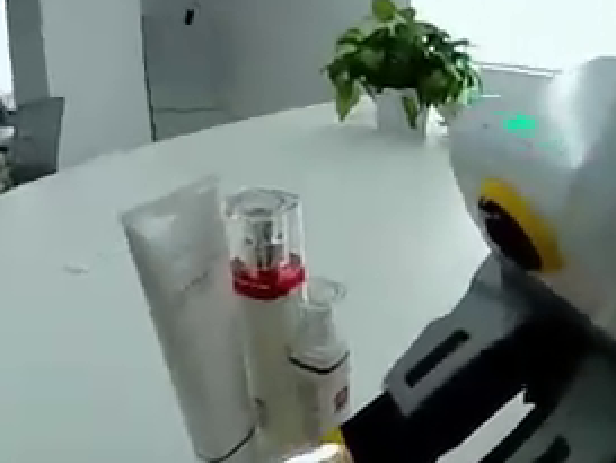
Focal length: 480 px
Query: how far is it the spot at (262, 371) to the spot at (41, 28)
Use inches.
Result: The distance of the spot at (262, 371) from the spot at (41, 28) is about 115.0in.
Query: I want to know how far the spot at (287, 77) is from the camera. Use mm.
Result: Along the camera's viewing axis, the spot at (287, 77) is 3100mm out.
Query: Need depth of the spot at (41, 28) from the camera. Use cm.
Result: Along the camera's viewing axis, the spot at (41, 28) is 235.1cm out.
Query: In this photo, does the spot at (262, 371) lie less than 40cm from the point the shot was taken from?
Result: yes
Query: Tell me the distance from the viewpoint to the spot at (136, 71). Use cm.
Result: In this image, the depth of the spot at (136, 71) is roughly 295.6cm.
